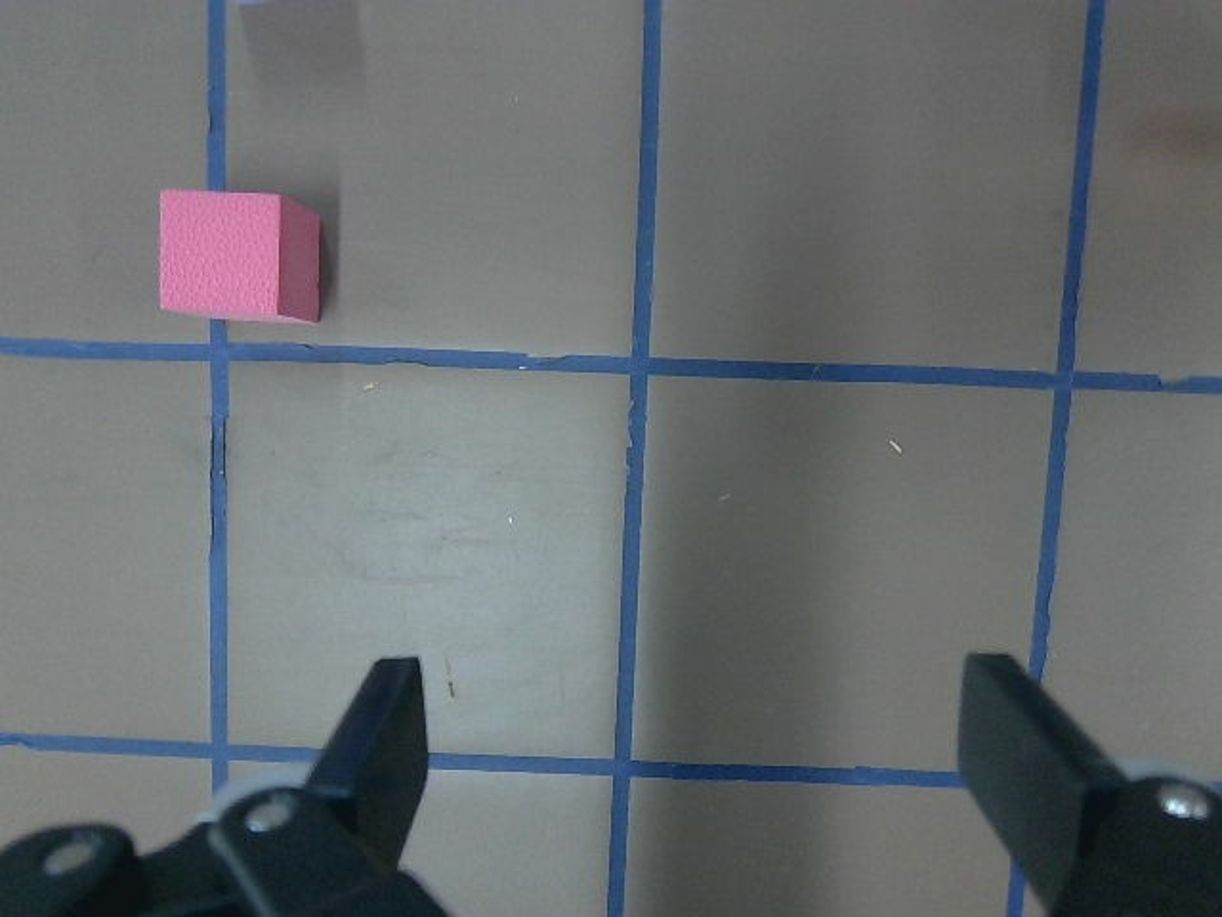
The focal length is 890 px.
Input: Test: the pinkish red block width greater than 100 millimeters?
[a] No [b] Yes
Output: [a] No
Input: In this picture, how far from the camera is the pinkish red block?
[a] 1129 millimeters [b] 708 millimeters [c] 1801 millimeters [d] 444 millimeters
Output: [d] 444 millimeters
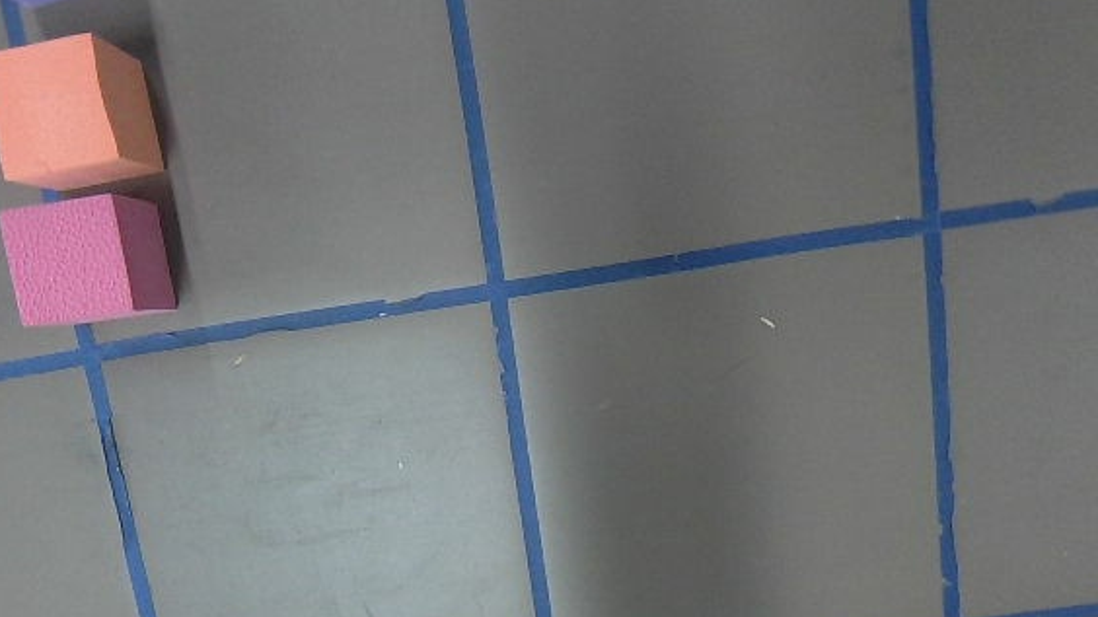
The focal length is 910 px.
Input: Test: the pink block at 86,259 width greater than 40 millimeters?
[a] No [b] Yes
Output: [b] Yes
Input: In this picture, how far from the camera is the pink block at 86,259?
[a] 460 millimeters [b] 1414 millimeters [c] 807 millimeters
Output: [a] 460 millimeters
